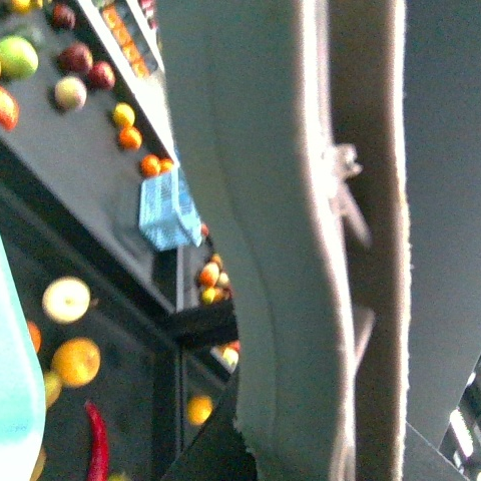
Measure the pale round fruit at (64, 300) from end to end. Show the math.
Physical size ≈ 8.6 cm
Endpoints: (49, 316), (84, 282)
Size in the image = √((84 - 49)² + (316 - 282)²) = 49 px
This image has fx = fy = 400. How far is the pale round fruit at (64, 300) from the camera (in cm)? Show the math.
Distance = focal length × physical size / size in the image = 400 × 8.6 / 49 = 70.2 cm
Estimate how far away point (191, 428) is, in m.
0.063
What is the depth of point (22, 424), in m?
0.215
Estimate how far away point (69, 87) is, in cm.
98.7
